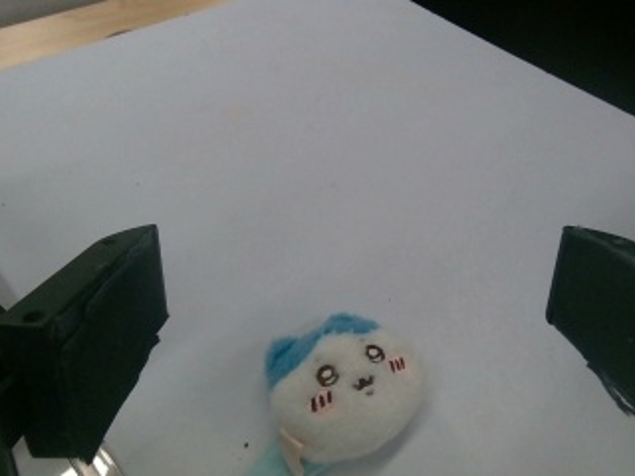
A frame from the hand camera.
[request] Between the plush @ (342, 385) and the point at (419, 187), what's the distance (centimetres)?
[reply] 15.3 centimetres
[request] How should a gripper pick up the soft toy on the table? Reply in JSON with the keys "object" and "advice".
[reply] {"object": "soft toy", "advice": "Close the jaws gently around the sides of the head and avoid squeezing hard, since it is soft and can deform."}
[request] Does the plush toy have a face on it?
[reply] Yes, it has a face.
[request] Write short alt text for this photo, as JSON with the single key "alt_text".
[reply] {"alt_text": "A small white and blue plush character with an embroidered face lies on a pale surface between two dark gripper jaws."}
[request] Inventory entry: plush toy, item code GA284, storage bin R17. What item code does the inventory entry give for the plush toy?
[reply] The item code for the plush toy is GA284.
